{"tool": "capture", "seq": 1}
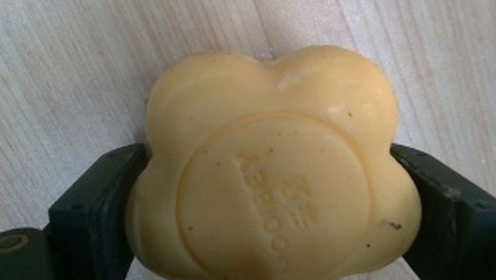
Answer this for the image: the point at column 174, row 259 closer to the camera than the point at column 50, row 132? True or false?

true

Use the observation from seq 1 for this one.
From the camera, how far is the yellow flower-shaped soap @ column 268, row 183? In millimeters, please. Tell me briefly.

The yellow flower-shaped soap @ column 268, row 183 sits about 55 millimeters away.

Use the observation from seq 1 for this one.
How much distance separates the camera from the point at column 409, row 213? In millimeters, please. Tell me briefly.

Roughly 63 millimeters from the viewpoint.

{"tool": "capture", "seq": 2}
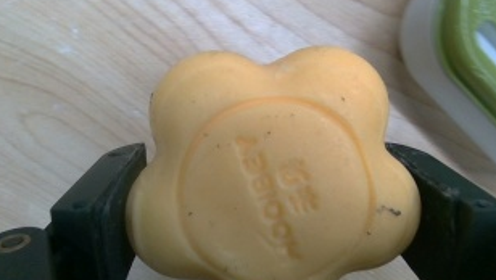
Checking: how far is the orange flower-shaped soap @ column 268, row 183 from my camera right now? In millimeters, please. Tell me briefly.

It's 57 millimeters away.

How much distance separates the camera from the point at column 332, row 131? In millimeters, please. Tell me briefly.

About 57 millimeters from the camera.

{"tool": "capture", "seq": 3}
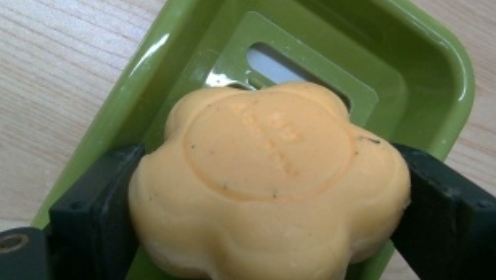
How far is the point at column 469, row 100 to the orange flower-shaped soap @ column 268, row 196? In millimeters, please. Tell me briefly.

roughly 85 millimeters

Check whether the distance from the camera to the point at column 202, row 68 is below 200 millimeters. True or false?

true

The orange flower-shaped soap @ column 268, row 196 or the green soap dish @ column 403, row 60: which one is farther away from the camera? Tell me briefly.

Looks like the green soap dish.

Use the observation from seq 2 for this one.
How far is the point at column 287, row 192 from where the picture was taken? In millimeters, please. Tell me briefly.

The point at column 287, row 192 sits about 57 millimeters away.

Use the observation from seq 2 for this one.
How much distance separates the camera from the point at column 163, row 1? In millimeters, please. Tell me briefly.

It's about 123 millimeters away.

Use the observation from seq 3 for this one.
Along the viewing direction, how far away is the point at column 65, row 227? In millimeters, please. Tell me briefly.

It's 64 millimeters away.

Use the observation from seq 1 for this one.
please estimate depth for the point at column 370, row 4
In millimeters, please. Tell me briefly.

It's about 91 millimeters away.

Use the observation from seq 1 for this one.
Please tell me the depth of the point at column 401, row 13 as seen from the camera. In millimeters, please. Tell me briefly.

It's roughly 92 millimeters from the lens.

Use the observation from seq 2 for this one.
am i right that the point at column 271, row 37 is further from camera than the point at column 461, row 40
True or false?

true

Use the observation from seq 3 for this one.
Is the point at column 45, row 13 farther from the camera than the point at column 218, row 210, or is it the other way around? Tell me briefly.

The point at column 45, row 13 is more distant.

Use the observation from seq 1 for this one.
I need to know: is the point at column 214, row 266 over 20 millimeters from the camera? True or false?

true

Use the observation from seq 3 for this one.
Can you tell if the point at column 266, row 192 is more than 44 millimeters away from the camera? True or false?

true

